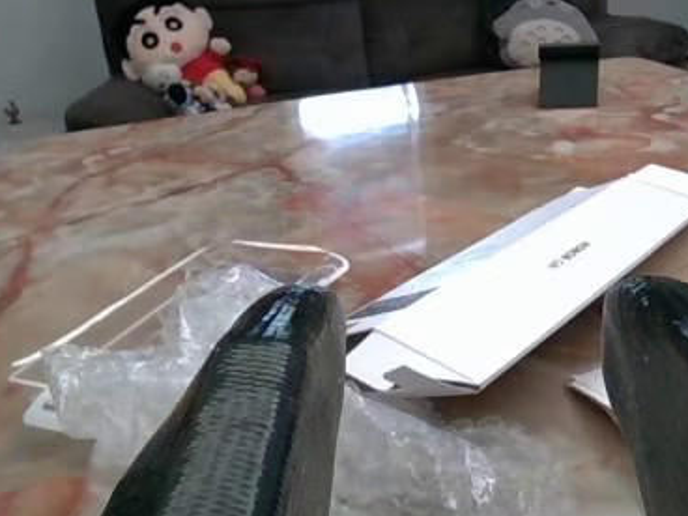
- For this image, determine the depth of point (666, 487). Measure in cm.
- Maybe 8.0 centimetres.
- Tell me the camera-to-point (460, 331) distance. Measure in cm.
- Somewhere near 32.8 centimetres.
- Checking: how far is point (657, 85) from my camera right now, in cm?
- I'd say 86.4 centimetres.
